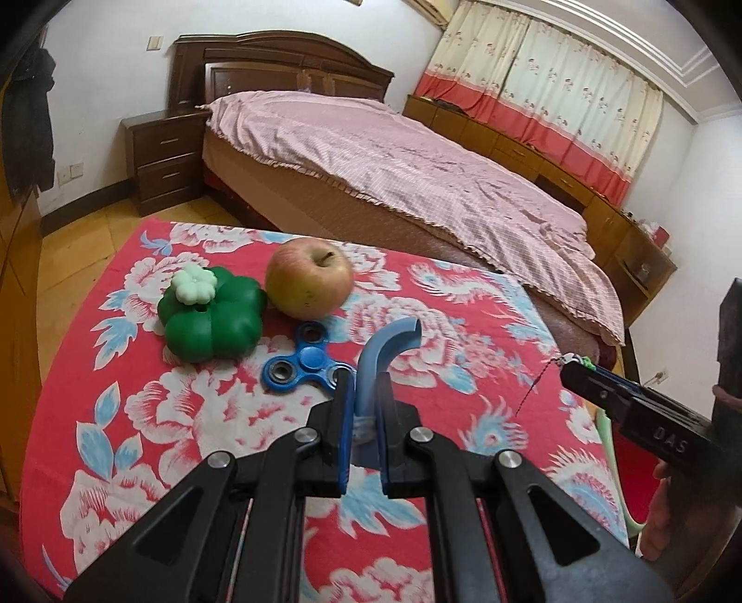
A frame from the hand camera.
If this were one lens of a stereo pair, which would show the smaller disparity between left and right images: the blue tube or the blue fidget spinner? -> the blue fidget spinner
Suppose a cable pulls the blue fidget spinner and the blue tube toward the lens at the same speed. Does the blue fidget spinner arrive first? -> no
